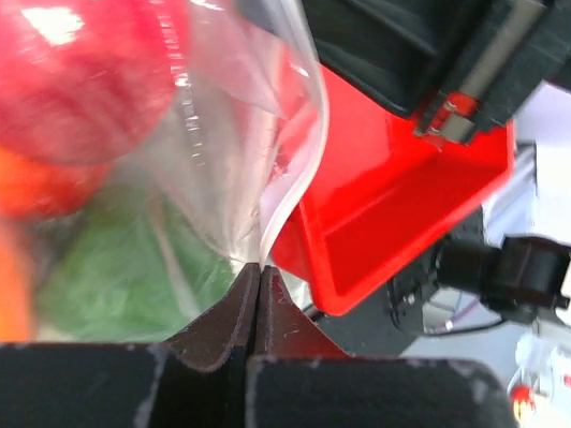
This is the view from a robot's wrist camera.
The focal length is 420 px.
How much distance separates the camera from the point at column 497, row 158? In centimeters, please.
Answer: Depth: 43.7 cm.
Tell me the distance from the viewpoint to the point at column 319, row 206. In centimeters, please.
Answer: The point at column 319, row 206 sits about 36.8 cm away.
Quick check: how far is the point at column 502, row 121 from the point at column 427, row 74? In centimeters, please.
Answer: I'd say 2.7 cm.
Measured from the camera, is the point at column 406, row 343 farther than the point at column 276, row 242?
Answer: Yes.
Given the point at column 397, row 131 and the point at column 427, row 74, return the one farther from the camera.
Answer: It would be the point at column 397, row 131.
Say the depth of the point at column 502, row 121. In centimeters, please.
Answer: It's about 12.5 cm away.
